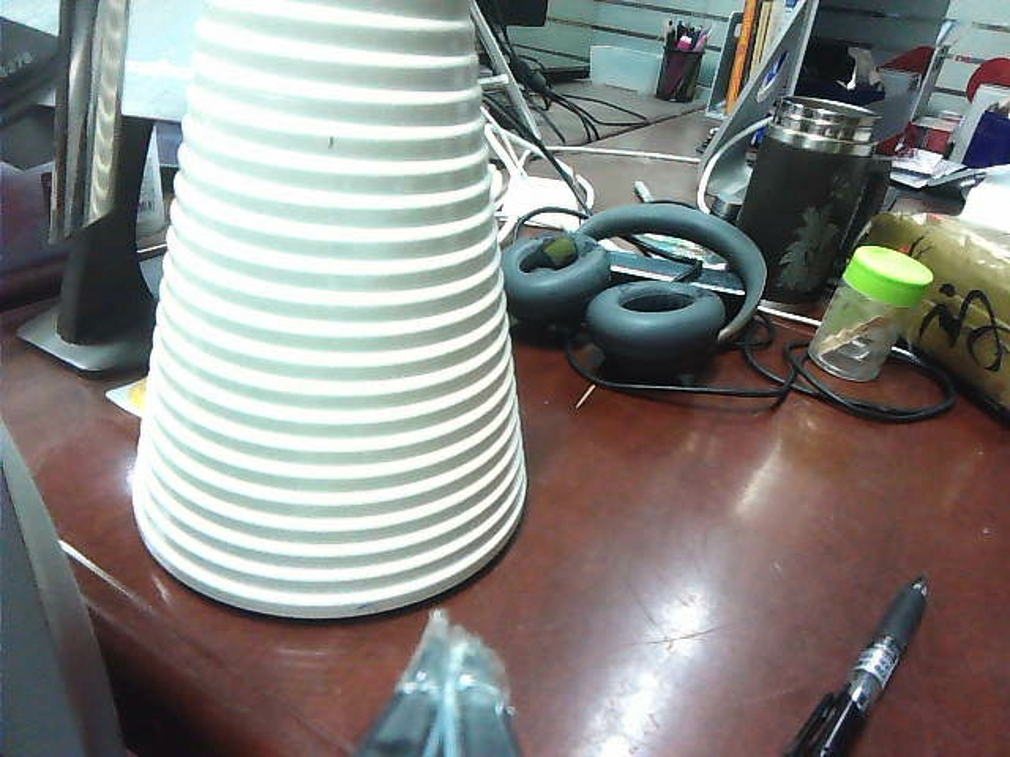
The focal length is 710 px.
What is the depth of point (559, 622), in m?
0.28
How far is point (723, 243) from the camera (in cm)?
56.2
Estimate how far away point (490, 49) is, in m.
0.96
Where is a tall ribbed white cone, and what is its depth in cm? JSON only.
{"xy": [340, 302], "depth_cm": 22.7}
